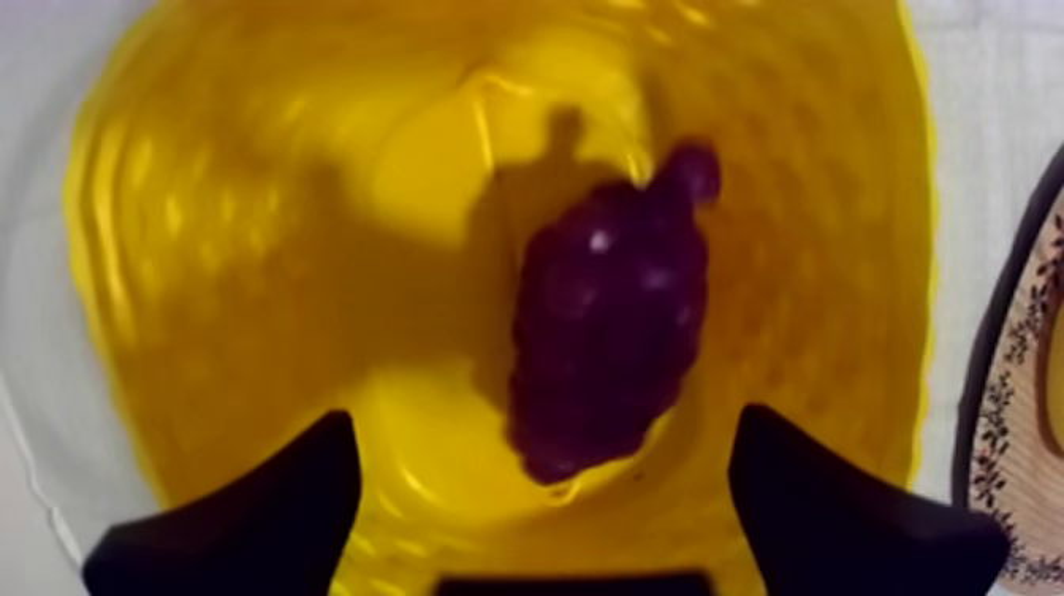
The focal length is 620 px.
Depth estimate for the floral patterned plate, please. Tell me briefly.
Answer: Estimated at 23.9 cm.
